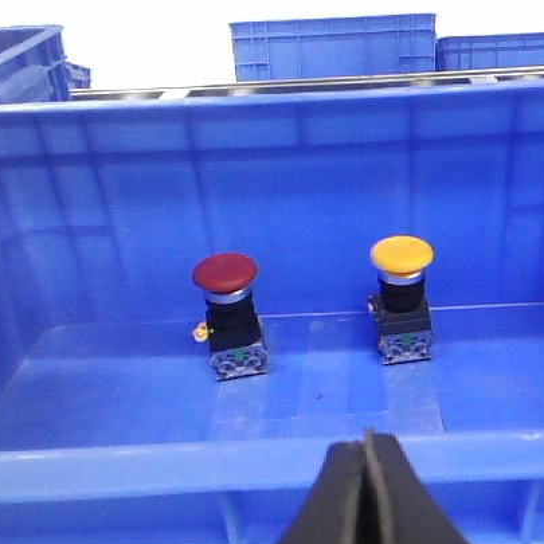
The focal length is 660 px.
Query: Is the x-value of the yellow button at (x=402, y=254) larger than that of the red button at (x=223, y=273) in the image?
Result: yes
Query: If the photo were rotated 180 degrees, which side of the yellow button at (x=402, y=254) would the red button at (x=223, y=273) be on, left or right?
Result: right
